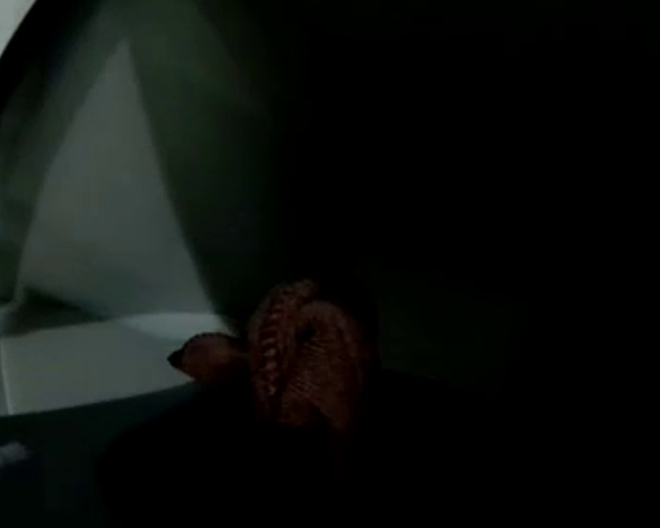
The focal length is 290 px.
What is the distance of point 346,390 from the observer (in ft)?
0.300

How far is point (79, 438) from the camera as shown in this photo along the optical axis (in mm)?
75

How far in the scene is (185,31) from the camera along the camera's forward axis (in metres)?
0.080

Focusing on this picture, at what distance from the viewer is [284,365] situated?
3.53 inches

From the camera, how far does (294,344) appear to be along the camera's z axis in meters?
0.092

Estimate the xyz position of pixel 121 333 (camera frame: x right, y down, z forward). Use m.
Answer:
(-0.105, 0.037, 0.127)

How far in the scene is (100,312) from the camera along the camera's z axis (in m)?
0.121

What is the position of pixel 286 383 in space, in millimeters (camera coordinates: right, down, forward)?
(-13, 38, 89)

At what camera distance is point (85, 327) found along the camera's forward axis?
113mm

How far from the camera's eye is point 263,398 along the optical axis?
88 millimetres

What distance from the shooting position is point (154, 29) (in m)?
0.073
